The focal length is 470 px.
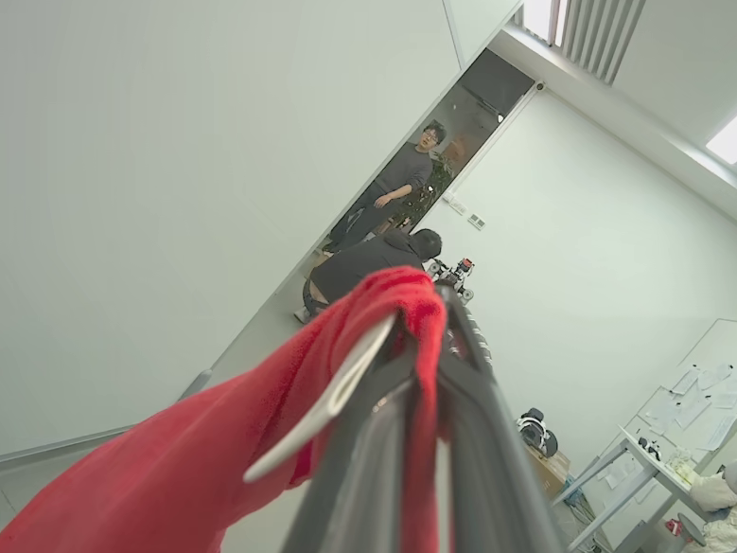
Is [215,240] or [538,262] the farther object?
[538,262]

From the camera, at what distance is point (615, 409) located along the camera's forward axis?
3426mm

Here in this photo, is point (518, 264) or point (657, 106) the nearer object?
point (657, 106)

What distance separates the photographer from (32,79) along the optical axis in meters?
0.497

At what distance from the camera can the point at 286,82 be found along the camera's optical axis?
2.555ft

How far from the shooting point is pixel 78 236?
2.212ft

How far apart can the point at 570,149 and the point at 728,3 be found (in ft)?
5.042

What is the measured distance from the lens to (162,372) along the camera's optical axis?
108.1 centimetres

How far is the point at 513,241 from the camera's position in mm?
3708

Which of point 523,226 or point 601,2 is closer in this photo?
point 601,2

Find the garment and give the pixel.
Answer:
(183, 482)

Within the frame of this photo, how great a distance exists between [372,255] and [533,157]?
1966 millimetres

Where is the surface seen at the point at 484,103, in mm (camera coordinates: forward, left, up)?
(3777, -980, 1450)

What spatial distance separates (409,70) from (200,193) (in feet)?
1.811

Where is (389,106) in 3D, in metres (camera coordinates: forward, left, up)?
(1.075, -0.051, 0.398)

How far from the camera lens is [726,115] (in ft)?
8.772

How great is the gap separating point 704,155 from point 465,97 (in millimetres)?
1866

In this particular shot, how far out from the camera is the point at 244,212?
0.927 metres
